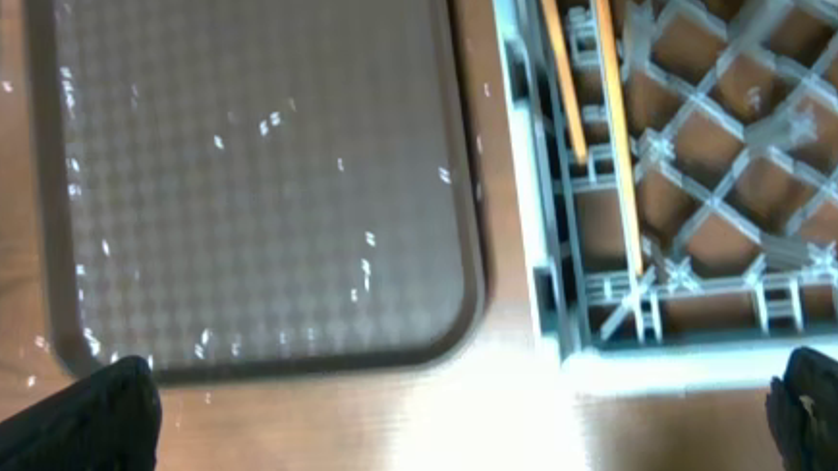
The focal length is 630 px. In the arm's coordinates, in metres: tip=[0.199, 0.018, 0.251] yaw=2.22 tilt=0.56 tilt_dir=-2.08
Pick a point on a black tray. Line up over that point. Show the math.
Black tray: pixel (261, 242)
Going straight down, the gripper lands at: (559, 290)
Offset right in the image ≈ -0.192 m
Offset up in the image ≈ 0.017 m
Image right, in the arm's axes = (cos(yaw), sin(yaw)) = (cos(2.22), sin(2.22)) = (-0.605, 0.797)
Image up, in the arm's axes = (-sin(yaw), cos(yaw)) = (-0.797, -0.605)
Move = offset right × image right + offset up × image up = -0.192 × (-0.605, 0.797) + 0.017 × (-0.797, -0.605) = (0.103, -0.163) m
New position = tip + move = (0.199, 0.018) + (0.103, -0.163) = (0.302, -0.145) m
Length of the move = √(0.103² + (-0.163)²) = 0.193 m
Lined up before the move (within 0.02 m)? 0.193 ≥ 0.02, so no
